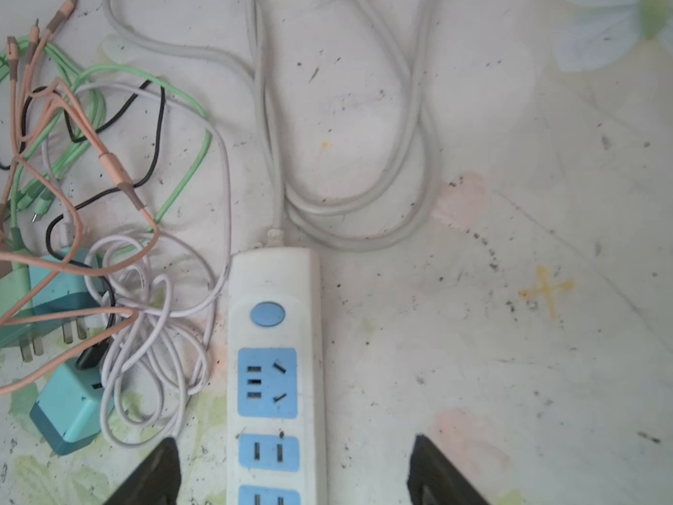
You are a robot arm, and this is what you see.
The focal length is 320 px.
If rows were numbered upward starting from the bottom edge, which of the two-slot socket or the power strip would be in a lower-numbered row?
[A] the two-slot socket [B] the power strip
A
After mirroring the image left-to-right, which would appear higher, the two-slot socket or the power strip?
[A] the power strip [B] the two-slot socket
A
